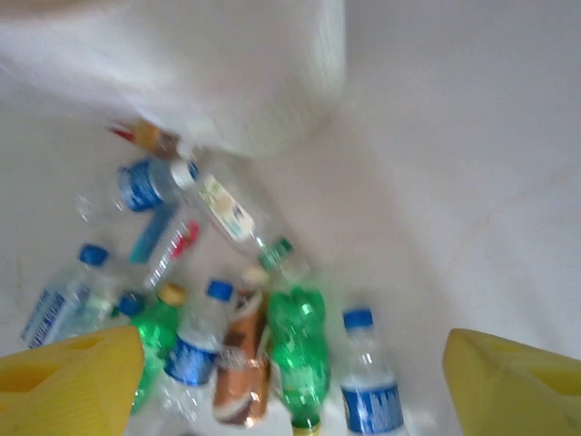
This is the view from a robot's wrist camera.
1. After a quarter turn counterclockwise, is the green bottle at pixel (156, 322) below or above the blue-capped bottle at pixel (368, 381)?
Below.
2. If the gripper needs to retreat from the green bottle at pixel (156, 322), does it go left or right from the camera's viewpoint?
Right.
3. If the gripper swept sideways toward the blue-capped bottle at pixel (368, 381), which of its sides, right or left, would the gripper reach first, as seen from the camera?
Left.
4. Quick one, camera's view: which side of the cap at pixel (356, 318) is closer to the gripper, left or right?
Left.
